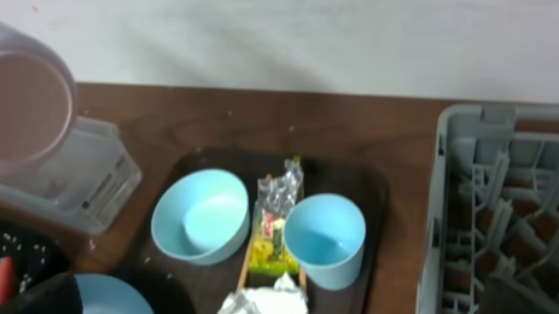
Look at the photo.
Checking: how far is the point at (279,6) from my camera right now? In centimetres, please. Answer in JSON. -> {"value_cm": 51.3}
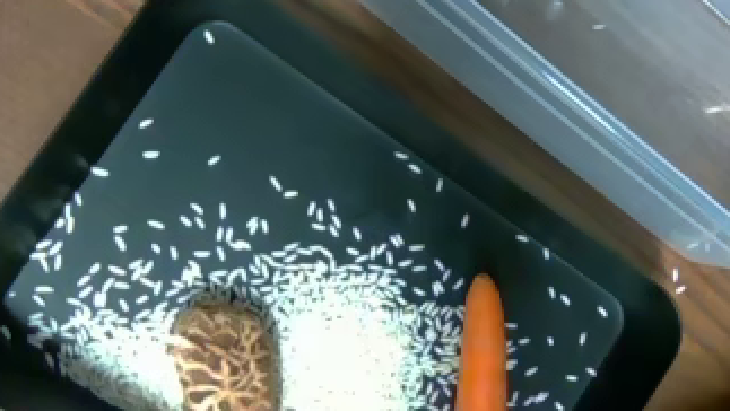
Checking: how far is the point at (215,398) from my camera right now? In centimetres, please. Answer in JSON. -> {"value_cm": 31.1}
